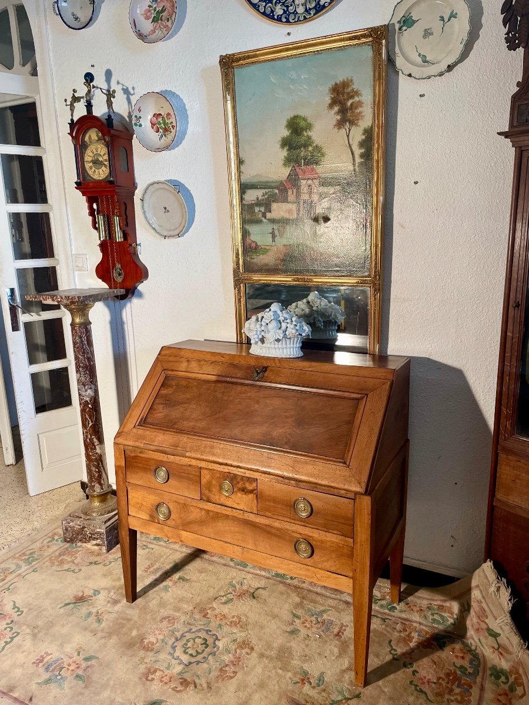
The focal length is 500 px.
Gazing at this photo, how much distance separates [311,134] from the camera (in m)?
2.27

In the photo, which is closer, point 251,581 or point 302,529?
point 302,529

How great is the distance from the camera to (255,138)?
2.38m

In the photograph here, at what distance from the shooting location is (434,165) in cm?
211

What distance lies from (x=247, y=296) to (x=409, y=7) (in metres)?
1.40

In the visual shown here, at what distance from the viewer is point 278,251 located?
2455mm

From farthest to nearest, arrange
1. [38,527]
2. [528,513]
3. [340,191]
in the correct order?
[38,527], [340,191], [528,513]

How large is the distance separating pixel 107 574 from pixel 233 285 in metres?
1.62

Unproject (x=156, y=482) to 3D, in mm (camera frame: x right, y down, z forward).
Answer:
(-469, 564, 2170)

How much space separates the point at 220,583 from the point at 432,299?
1.68 metres

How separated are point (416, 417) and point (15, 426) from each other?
3.59 m

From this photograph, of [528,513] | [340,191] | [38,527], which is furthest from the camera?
[38,527]

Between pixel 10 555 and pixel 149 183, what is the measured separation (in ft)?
7.10

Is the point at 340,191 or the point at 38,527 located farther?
the point at 38,527

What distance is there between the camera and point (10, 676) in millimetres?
1954

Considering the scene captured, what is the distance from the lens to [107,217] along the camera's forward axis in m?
2.78

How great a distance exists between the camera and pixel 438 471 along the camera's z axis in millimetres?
2359

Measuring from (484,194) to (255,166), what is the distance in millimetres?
1042

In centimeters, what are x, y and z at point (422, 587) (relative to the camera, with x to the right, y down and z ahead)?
(76, 113, 241)

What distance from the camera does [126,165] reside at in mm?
2715

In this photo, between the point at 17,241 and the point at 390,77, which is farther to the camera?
the point at 17,241

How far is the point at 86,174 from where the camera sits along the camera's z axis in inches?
106

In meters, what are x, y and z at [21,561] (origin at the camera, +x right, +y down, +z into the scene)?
(-1.29, 1.11, 2.66)
